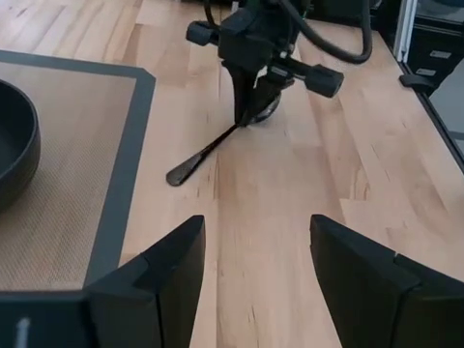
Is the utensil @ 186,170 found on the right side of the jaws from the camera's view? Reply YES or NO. NO
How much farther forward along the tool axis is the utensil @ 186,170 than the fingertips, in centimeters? Something like 22.8 cm.
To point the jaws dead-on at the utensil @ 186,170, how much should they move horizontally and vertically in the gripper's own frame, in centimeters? Shift 6.1 cm left and 5.5 cm down.
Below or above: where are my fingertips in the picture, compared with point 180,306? In the picture, the fingertips are above point 180,306.
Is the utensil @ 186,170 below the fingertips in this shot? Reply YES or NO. NO.
